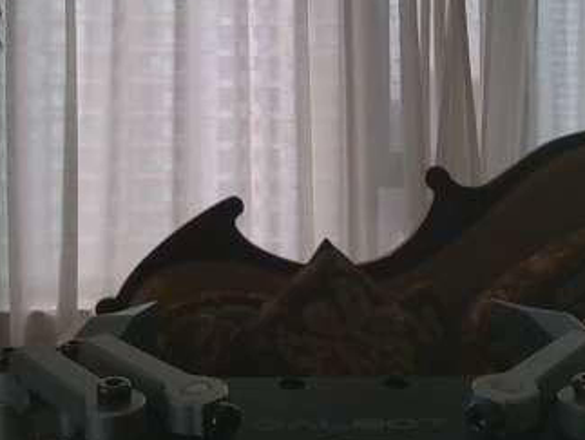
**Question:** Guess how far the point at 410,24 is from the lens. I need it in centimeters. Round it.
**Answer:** 241 cm

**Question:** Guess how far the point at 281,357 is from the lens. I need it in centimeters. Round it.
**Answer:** 148 cm

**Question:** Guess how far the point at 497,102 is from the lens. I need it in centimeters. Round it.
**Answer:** 249 cm

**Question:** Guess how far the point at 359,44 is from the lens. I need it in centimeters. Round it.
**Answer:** 240 cm

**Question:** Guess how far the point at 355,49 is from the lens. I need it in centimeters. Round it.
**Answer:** 240 cm

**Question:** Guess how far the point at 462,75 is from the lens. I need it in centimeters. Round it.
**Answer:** 243 cm

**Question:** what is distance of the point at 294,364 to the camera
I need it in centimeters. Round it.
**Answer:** 147 cm

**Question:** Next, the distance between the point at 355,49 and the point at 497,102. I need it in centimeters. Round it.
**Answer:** 54 cm

